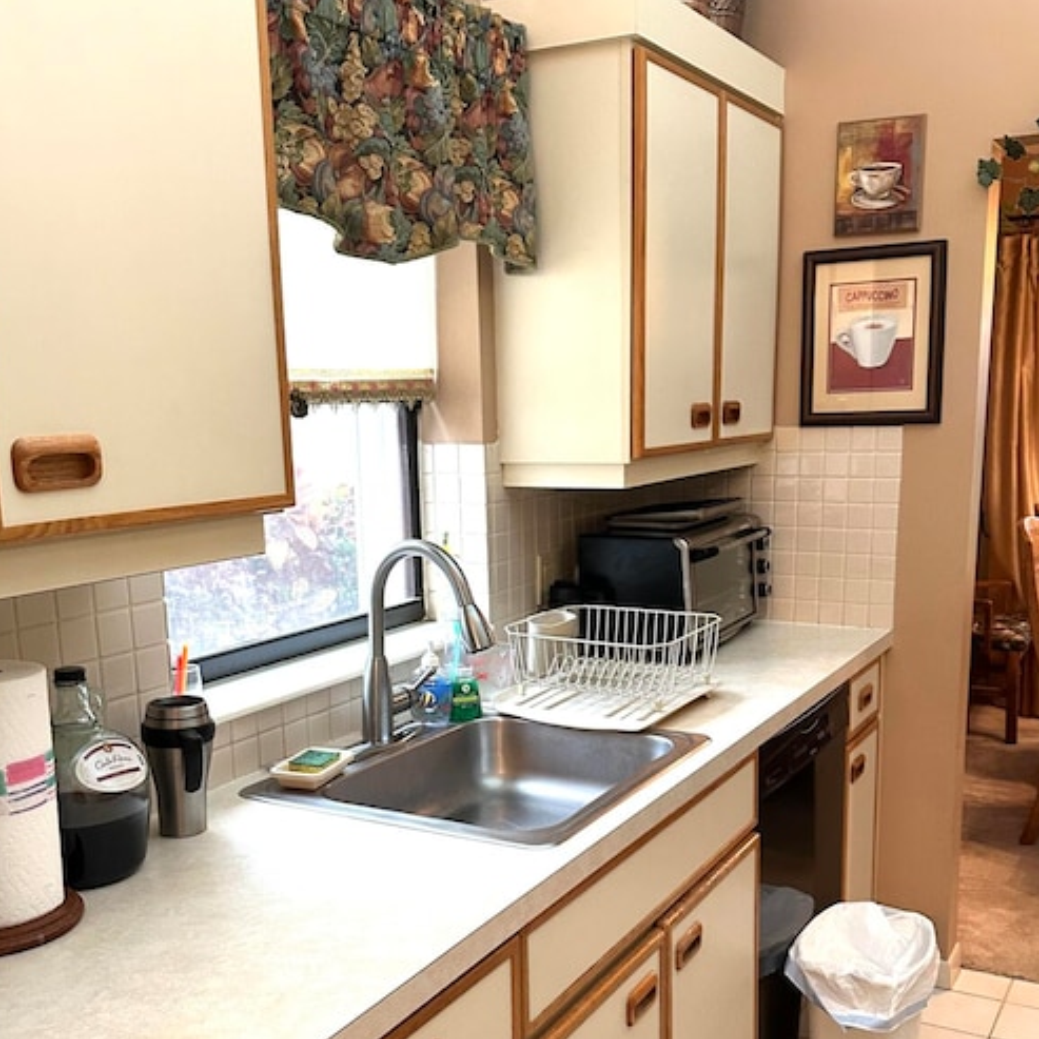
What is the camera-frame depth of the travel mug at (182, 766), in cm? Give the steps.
Edge pixels: (170, 694), (198, 835)
Real size across the view: about 19.2 cm
Size in the image = sqrt((198 - 170)^2 + (835 - 694)^2) = 144 px
Focal length: about 1300 px
Depth = focal length * real size / size in the image = 1300 * 19.2 / 144 = 173.3 cm
